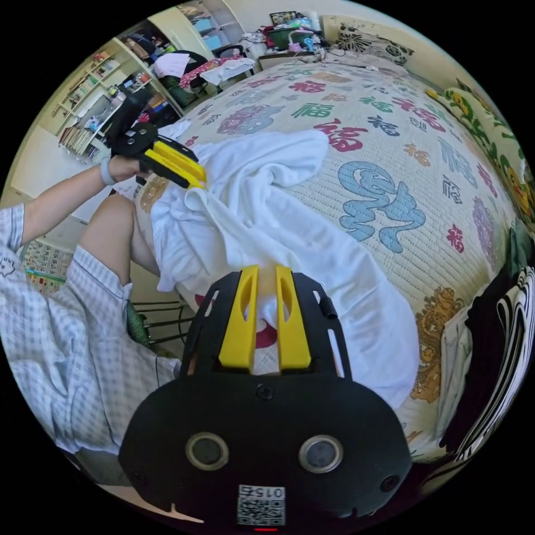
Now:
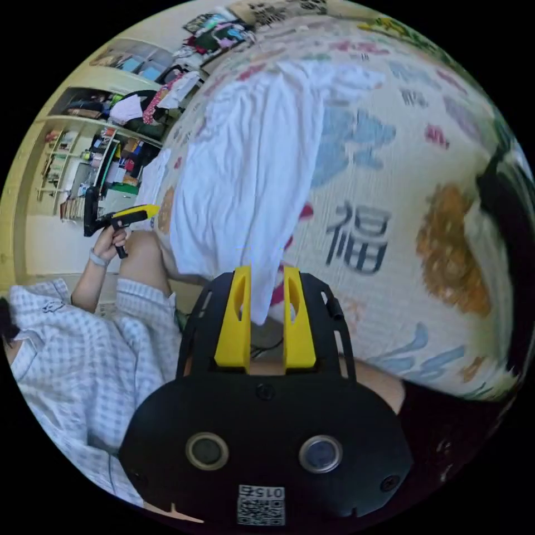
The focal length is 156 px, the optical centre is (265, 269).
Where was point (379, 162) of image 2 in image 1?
[400, 247]
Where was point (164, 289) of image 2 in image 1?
[122, 274]
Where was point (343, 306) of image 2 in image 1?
hidden
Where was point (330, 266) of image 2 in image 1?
hidden
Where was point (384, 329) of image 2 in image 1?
hidden
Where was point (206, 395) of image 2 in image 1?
on the gripper
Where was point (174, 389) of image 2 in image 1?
on the gripper
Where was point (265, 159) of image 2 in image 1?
[289, 187]
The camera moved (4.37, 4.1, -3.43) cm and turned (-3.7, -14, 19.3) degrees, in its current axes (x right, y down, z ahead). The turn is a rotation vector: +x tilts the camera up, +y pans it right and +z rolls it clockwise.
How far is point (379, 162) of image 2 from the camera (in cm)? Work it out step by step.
In image 1: (400, 247)
Lens distortion: too large to triangulate
Depth by eye ≈ 15.2 cm
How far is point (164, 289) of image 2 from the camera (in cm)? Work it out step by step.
In image 1: (122, 274)
Lens distortion: too large to triangulate
Depth by eye ≈ 45.0 cm
